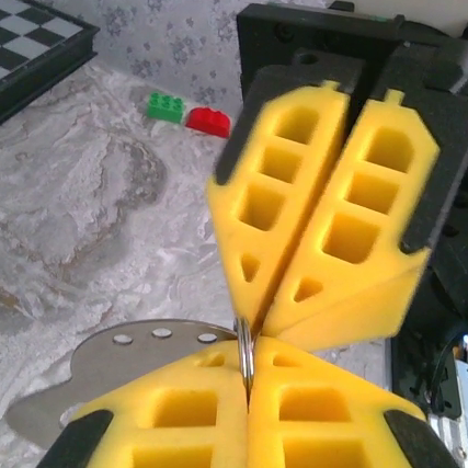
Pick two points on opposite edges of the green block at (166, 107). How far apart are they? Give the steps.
Physical size ≈ 4.8 cm
Endpoints: (148, 103), (183, 112)
Size in pixels = √((183 - 148)² + (112 - 103)²) = 36 px
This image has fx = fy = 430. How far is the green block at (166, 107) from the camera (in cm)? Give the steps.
Depth = focal length · physical size / size in pixels = 430 · 4.8 / 36 = 57.3 cm
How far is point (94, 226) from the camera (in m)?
0.437
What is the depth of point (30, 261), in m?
0.388
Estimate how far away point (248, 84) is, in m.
0.148
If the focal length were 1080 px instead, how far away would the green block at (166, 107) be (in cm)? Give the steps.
Depth = focal length · physical size / size in pixels = 1080 · 4.8 / 36 = 144.0 cm
